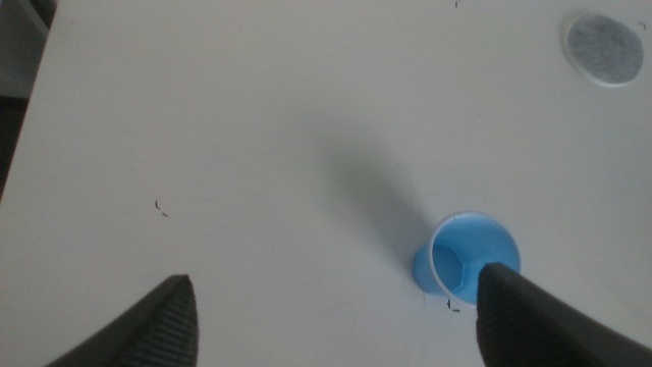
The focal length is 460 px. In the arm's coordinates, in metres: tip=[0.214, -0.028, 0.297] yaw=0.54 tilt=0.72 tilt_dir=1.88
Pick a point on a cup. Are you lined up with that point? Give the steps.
Cup: pixel (467, 255)
Spot straight below the gripper: (270, 333)
Error right in the picture ~ 0.163 m
Error up in the picture ~ 0.060 m
Picture right, in the arm's axes = (cos(yaw), sin(yaw)) = (cos(0.54), sin(0.54)) = (0.858, 0.514)
Picture up, in the arm's axes = (-sin(yaw), cos(yaw)) = (-0.514, 0.858)
Move = error right * picture right + error up * picture up = 0.163 * (0.858, 0.514) + 0.060 * (-0.514, 0.858) = (0.109, 0.135) m
Target = tip + move = (0.214, -0.028) + (0.109, 0.135) = (0.323, 0.107) m
Length of the move = sqrt(0.109**2 + 0.135**2) = 0.174 m
Lined up (within 0.02 m)? 0.174 >= 0.02, so no
